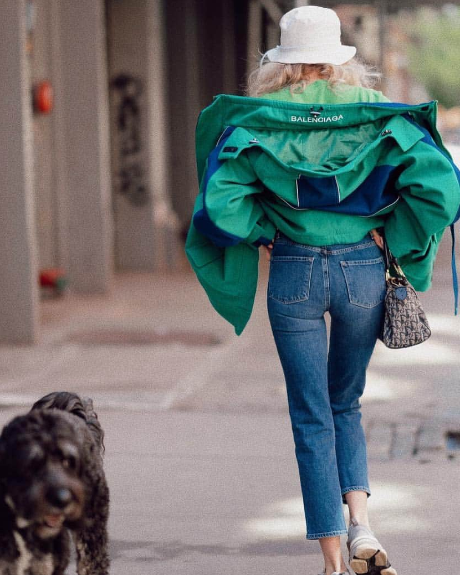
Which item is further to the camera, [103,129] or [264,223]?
[103,129]

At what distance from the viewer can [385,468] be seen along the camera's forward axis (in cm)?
1063

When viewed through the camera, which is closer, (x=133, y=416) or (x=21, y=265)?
(x=133, y=416)

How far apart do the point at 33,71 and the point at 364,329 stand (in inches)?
578

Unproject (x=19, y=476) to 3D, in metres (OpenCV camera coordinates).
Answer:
(-0.54, 0.48, 5.26)

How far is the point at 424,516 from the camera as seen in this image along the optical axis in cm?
913

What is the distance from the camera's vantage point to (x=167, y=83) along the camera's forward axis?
98.4 feet

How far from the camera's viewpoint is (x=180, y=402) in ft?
44.0

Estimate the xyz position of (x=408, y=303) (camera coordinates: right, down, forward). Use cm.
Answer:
(62, 6, 707)

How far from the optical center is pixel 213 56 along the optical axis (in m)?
34.9

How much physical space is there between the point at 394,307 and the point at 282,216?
50 centimetres

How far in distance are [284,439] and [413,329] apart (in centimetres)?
465

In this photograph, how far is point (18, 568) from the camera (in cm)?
557

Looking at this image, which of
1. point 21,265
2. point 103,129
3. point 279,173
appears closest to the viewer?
point 279,173

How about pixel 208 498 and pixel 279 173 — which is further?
pixel 208 498

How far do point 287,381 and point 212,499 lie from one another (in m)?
2.54

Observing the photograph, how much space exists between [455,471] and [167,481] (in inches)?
59.0

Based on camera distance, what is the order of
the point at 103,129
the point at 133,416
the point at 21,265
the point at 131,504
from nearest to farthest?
the point at 131,504
the point at 133,416
the point at 21,265
the point at 103,129

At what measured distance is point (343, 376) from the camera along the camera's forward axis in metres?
7.36

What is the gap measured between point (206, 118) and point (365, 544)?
158 centimetres

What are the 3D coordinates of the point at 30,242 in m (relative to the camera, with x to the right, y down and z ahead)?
(-1.64, -0.37, 16.90)

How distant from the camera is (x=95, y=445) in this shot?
5.82 metres

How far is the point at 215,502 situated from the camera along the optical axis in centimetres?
955
